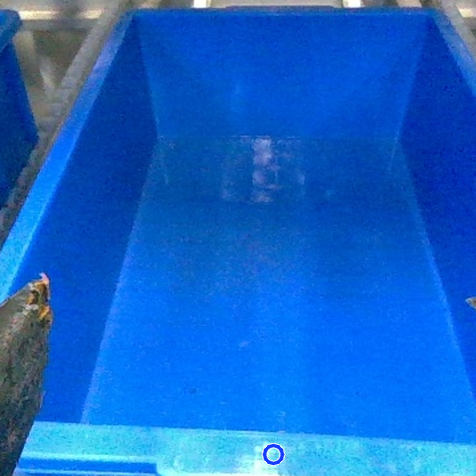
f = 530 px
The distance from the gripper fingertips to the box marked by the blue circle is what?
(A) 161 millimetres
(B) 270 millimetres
(A) 161 millimetres
